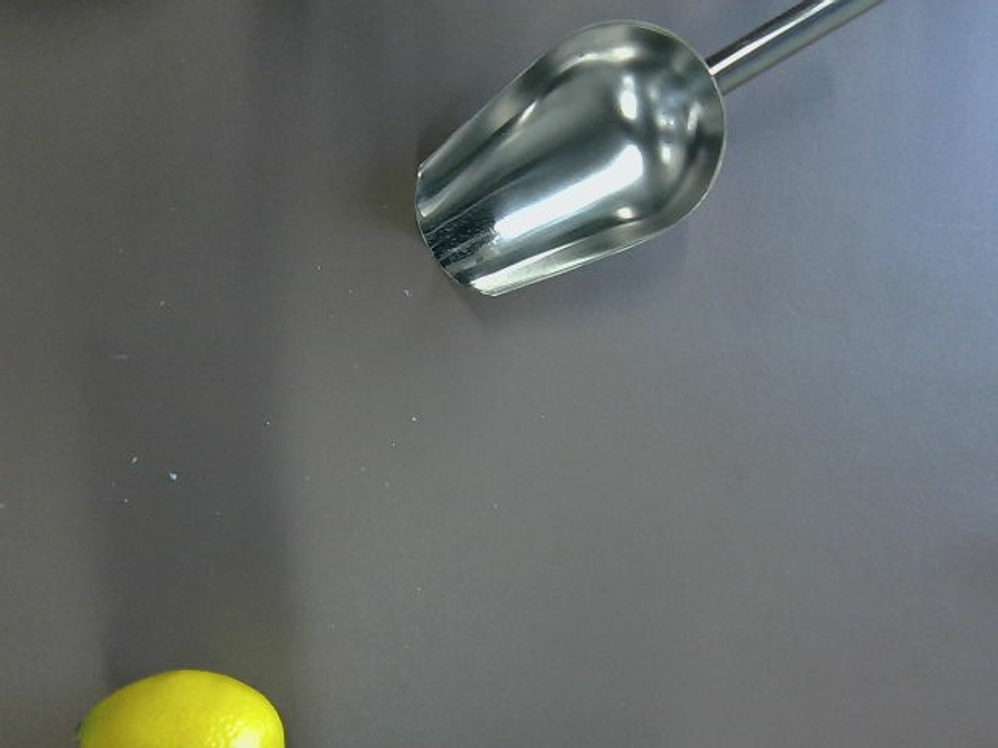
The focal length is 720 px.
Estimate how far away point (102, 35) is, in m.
0.331
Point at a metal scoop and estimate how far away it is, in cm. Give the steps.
Position in the image: (577, 158)
Edge pixels: (574, 34), (709, 190)
Span in pixels = sqrt((709 - 574)^2 + (190 - 34)^2) = 206 px
Real span ≈ 9.2 cm
Depth = focal length * real span / span in pixels = 720 * 9.2 / 206 = 32.2 cm
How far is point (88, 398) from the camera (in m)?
0.339
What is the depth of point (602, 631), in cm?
37.5
